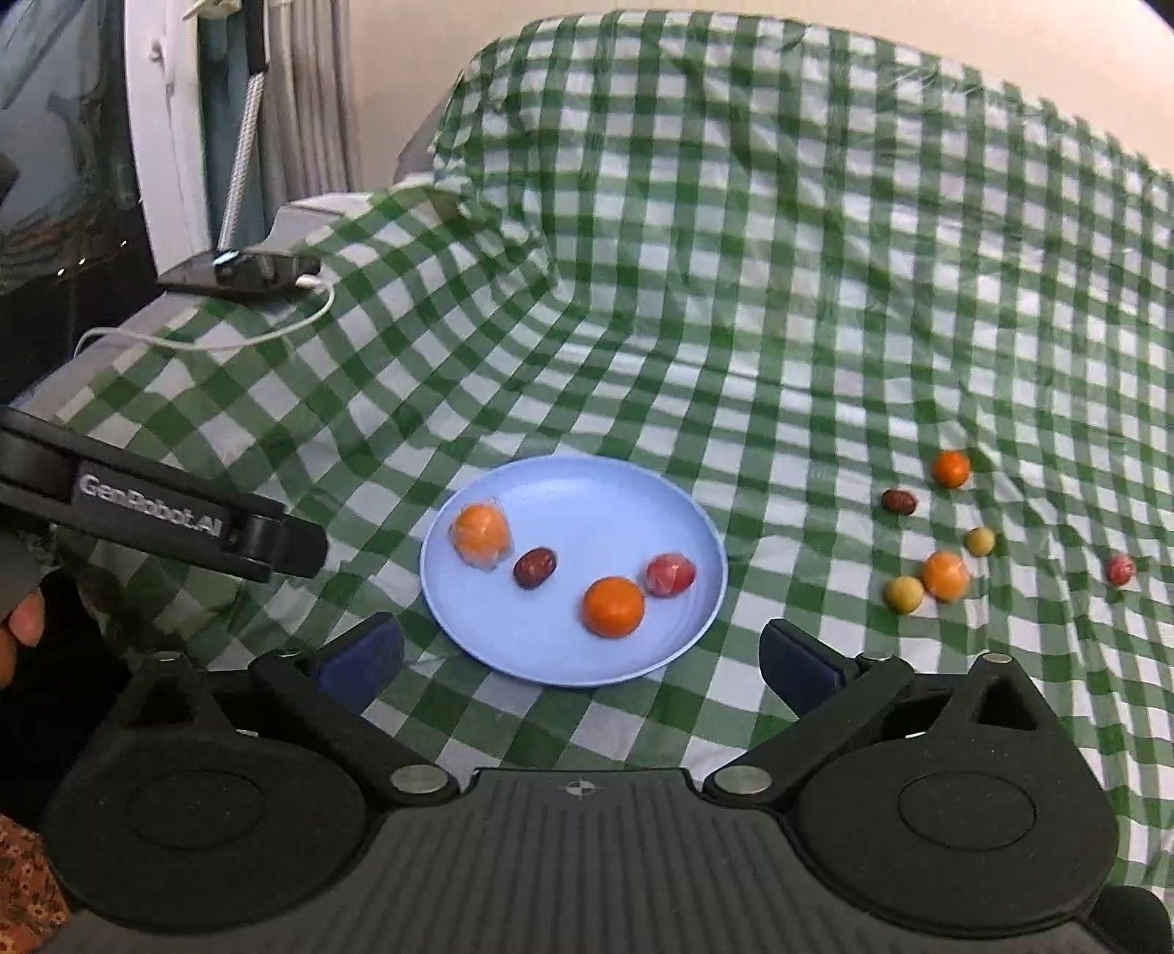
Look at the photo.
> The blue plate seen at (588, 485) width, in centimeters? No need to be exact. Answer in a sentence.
The real width of the blue plate seen at (588, 485) is roughly 20 cm.
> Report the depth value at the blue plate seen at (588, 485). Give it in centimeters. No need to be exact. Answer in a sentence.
The blue plate seen at (588, 485) is at a depth of 42 cm.
